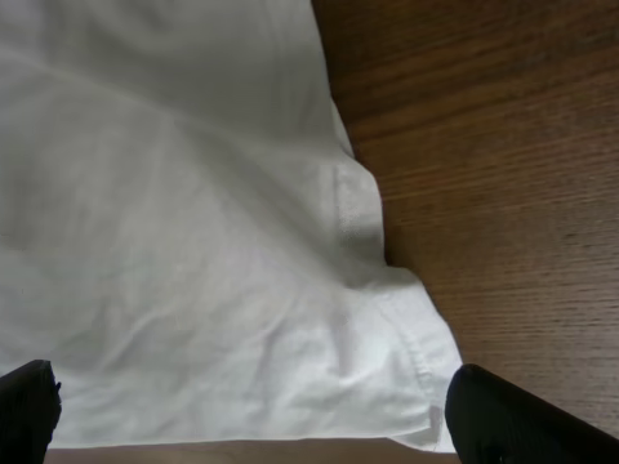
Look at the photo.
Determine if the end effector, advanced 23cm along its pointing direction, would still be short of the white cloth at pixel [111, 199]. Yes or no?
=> no
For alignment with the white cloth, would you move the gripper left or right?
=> To reach the white cloth, the hand has to go left.
